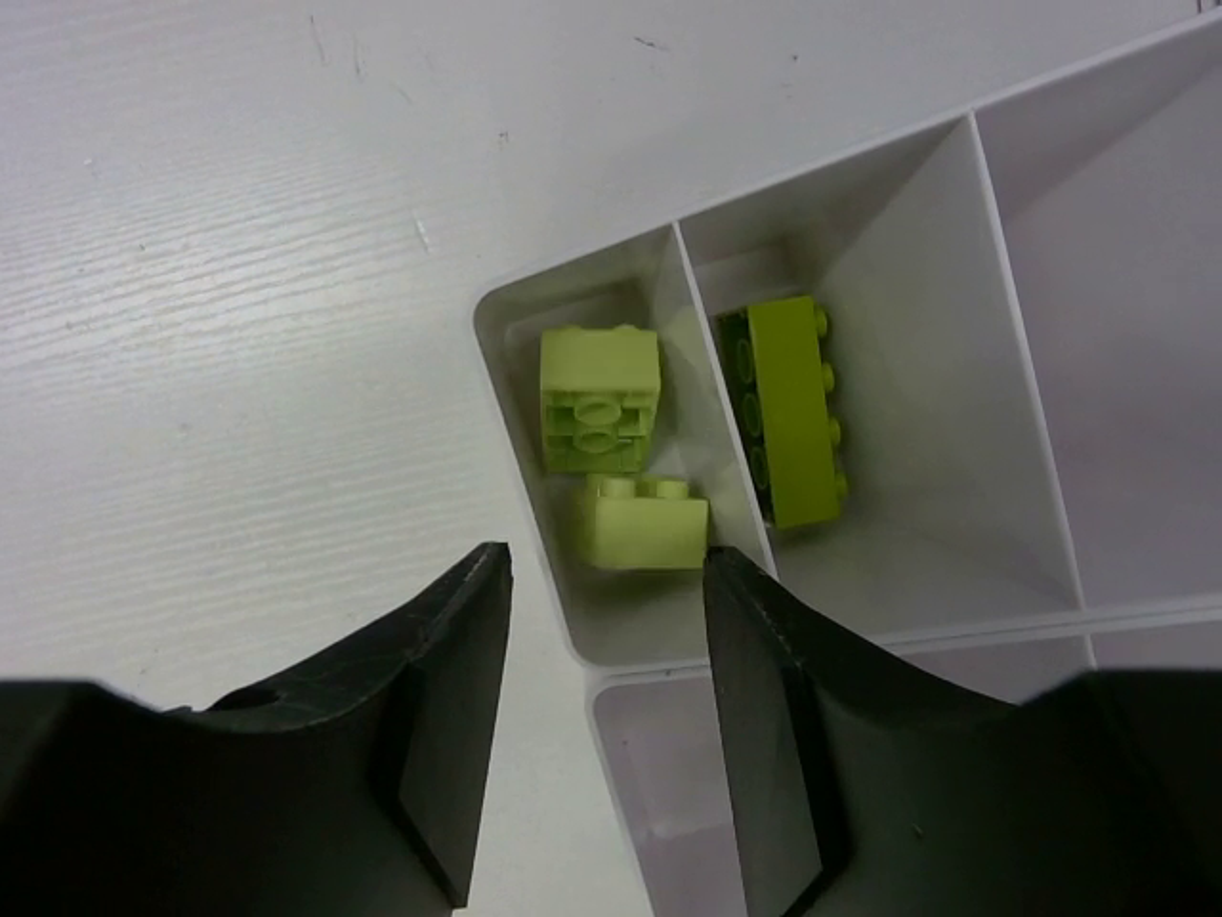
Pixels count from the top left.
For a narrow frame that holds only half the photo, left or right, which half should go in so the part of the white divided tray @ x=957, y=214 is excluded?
Left.
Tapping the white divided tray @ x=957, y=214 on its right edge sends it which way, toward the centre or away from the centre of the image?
Toward the centre.
